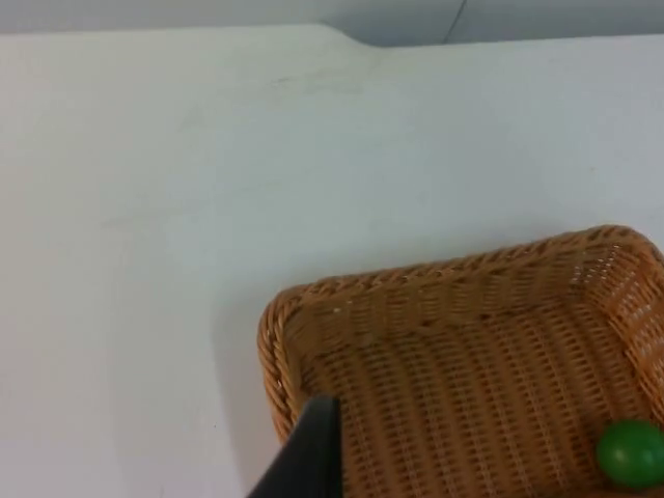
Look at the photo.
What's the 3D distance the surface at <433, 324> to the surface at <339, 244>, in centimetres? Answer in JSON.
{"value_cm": 9.2}
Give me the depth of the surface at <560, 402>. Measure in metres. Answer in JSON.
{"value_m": 0.451}
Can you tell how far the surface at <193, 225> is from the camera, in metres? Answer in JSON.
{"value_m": 0.464}
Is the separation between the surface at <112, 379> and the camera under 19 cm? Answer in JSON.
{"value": false}
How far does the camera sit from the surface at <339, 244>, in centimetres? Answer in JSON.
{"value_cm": 48.1}
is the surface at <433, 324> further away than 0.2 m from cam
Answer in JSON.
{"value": true}
